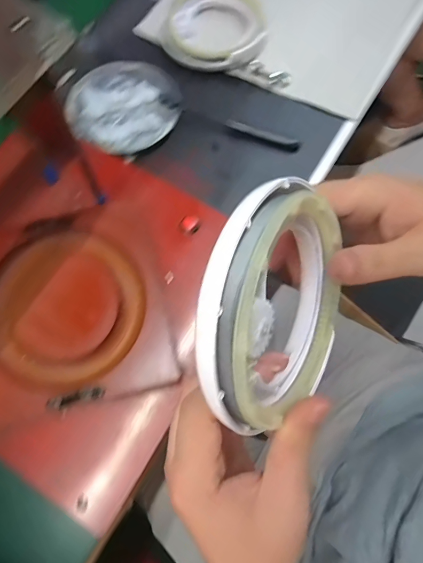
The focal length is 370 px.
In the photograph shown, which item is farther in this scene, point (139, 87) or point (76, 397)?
point (139, 87)

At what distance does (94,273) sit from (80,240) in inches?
1.27

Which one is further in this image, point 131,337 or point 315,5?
point 315,5

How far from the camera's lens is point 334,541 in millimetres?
363

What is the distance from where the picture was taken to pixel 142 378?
0.283 m

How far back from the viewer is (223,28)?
0.493 meters

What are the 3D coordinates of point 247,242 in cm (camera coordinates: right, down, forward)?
(1.4, -1.6, 15.8)

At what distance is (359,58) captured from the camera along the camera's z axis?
0.755 meters

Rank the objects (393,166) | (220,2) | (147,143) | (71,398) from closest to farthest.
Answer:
(71,398) → (147,143) → (220,2) → (393,166)

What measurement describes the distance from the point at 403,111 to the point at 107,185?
983 millimetres

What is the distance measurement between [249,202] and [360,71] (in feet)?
2.530

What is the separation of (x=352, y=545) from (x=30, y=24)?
0.467 m

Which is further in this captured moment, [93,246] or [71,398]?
[93,246]

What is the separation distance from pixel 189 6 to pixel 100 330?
447mm

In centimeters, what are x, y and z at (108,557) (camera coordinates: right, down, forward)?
(-22.8, 60.3, 79.6)

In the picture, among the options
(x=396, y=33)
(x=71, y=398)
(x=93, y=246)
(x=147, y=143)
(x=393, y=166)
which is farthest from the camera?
(x=393, y=166)

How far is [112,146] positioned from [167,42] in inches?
6.49

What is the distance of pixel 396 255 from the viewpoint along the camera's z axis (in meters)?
0.232

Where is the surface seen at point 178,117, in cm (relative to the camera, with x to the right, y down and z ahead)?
(-4.1, -19.5, 43.8)

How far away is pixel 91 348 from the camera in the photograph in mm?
284

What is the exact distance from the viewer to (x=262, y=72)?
45.2cm

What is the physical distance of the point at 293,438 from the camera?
0.201 metres

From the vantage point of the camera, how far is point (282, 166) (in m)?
0.443
